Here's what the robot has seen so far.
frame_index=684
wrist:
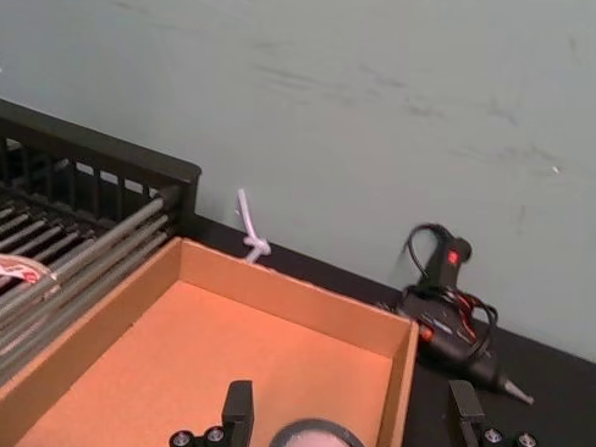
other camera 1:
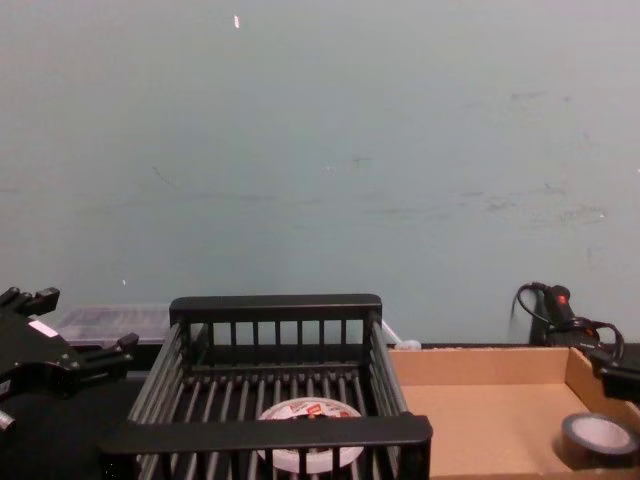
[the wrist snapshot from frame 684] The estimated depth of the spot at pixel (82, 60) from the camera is 486 mm.
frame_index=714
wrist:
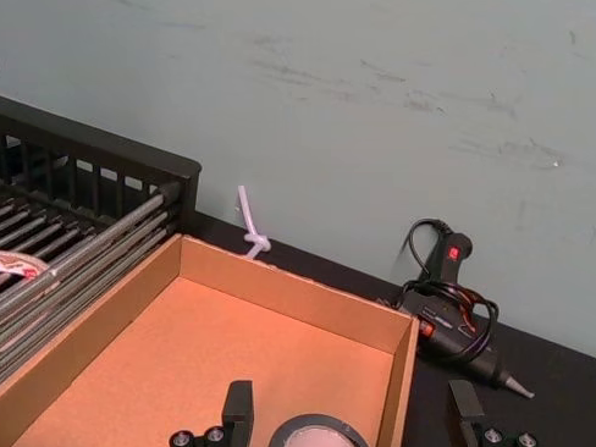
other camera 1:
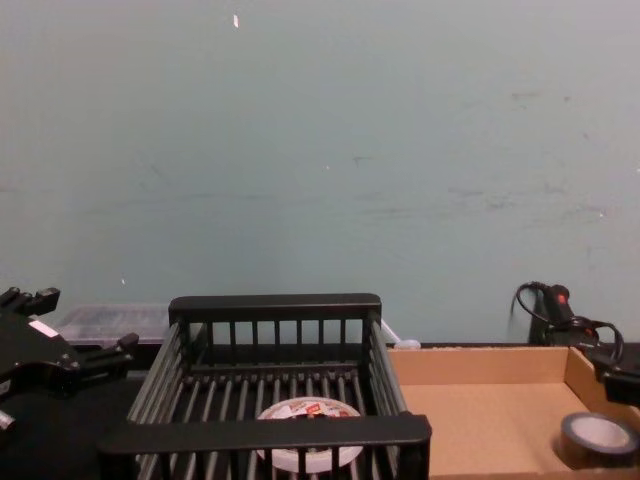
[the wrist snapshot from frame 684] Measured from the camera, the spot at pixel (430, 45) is 373 mm away.
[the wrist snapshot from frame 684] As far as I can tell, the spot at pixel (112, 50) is 469 mm from the camera.
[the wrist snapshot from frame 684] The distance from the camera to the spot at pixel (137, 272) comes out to 338 mm.
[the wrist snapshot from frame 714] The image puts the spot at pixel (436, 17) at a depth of 366 mm.
